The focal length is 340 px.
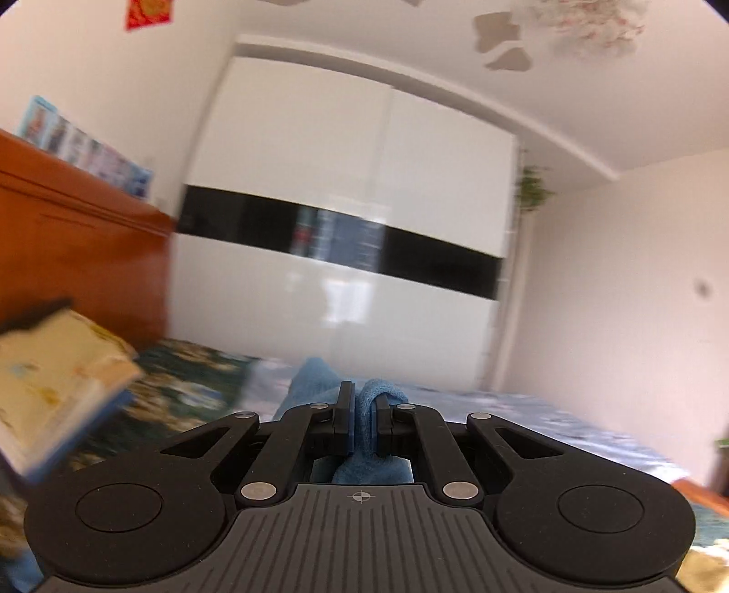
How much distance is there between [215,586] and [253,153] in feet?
6.70

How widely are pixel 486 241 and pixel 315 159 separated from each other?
117.4 cm

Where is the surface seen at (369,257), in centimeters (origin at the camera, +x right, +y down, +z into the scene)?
(4.6, -31.7, 192.6)

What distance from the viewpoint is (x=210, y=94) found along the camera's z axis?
163.3 cm

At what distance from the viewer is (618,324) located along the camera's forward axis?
7.051ft

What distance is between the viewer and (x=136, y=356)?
108.6 cm

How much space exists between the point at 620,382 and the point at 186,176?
3295 mm

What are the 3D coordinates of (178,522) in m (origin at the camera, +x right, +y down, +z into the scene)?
(-0.033, 0.038, 0.047)

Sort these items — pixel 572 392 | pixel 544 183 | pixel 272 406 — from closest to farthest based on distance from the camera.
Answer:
pixel 272 406
pixel 544 183
pixel 572 392

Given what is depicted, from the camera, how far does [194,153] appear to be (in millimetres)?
1669

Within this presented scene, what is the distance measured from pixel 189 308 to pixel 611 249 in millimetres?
3171

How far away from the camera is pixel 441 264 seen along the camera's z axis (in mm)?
2010

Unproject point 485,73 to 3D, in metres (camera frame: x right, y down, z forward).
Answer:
(0.809, -1.560, 1.717)

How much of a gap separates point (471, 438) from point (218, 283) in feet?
6.09

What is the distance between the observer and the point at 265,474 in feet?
0.22

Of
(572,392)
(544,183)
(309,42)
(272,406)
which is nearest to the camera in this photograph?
(272,406)

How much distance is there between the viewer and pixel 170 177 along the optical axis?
4.917 feet

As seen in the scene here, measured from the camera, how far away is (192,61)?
4.099 feet

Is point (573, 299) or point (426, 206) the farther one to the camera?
point (573, 299)

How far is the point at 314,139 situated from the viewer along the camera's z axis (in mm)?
1795

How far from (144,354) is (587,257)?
3.31 meters
